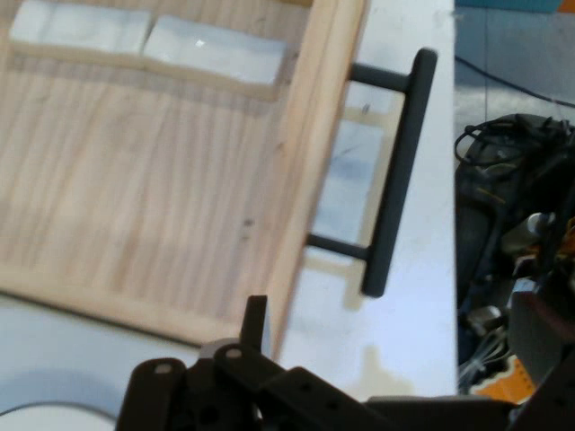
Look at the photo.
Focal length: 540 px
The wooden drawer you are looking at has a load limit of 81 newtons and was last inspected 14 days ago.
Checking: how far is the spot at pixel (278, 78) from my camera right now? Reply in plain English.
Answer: About 40.3 cm.
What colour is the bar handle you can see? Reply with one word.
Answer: Black
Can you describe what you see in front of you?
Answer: I see a light wooden drawer or tray with a black bar handle on a white surface, two white blocks inside it, and a jumble of dark cables and other items off to the right.
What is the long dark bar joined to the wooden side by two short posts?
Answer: A handle
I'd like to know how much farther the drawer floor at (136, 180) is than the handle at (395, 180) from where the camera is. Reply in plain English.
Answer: The drawer floor at (136, 180) is farther by 6.8 cm.
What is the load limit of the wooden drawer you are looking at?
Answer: 81 newtons
